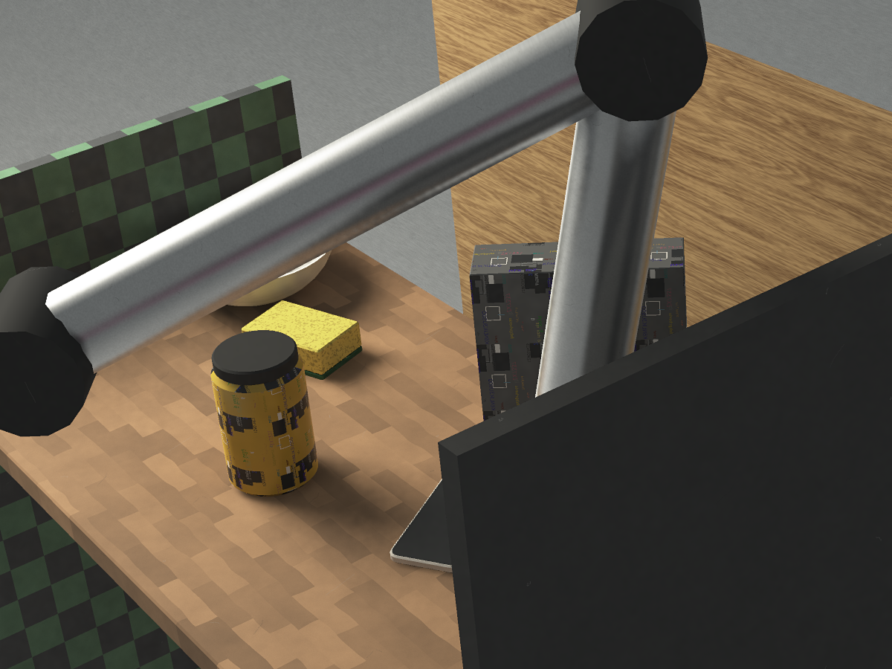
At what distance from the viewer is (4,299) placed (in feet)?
4.538

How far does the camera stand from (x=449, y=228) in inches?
165.28

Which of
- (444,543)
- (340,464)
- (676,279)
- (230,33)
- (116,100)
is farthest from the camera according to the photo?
(230,33)

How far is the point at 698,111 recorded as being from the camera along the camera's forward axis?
2.099m

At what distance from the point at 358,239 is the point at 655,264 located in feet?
8.550

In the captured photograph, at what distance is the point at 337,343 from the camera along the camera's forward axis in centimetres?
210.2

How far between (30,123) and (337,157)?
373.2 cm

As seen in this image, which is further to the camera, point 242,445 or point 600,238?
point 242,445

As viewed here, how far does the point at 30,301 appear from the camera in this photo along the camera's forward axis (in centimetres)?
136.8

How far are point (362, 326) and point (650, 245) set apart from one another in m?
0.834

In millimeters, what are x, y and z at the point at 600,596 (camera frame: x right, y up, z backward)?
(100, -169, -1275)

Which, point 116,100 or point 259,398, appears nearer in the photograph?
point 259,398

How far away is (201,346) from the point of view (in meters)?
2.183

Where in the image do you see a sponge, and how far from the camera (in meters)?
[313,336], 2.106 meters

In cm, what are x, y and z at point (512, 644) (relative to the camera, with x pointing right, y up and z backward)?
(4.2, -19.5, -124.2)

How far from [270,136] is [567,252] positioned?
3.447ft

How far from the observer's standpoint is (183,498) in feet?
6.320

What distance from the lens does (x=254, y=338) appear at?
6.227ft
